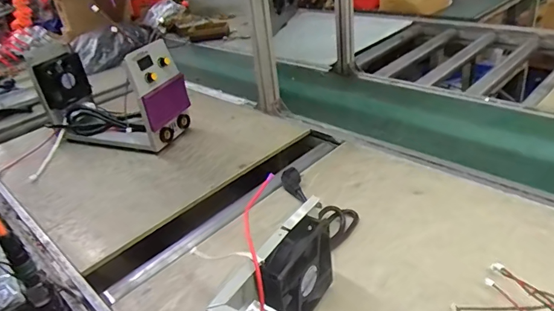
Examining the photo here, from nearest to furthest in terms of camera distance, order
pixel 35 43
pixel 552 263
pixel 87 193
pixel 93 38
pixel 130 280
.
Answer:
pixel 552 263 → pixel 130 280 → pixel 87 193 → pixel 93 38 → pixel 35 43

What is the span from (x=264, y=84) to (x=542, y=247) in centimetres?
71.7

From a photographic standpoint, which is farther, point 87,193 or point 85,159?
point 85,159

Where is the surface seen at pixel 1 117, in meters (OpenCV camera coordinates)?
(-0.840, -0.117, 1.276)

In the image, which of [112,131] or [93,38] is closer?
[112,131]

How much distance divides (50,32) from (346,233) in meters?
1.66

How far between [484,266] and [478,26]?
1314 mm

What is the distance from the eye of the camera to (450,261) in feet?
2.10

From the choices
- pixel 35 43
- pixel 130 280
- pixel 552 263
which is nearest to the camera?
pixel 552 263

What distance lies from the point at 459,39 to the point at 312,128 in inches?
36.98

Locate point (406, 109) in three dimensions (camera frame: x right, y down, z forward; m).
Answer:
(0.322, -0.113, 1.042)

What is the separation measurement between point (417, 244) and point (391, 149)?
12.11 inches

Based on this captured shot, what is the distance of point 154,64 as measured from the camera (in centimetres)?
95.3

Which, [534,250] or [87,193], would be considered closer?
[534,250]

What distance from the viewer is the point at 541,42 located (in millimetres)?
1445

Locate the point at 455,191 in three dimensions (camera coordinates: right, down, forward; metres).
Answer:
(0.333, 0.068, 0.782)

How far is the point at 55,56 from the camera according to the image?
1.04 m

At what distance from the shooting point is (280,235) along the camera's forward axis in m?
0.51

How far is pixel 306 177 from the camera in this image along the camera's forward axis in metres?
0.87

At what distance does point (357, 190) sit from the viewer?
82.2 cm

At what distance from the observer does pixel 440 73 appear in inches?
55.33

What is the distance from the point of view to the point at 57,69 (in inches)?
42.52

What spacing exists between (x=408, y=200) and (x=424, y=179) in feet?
0.23
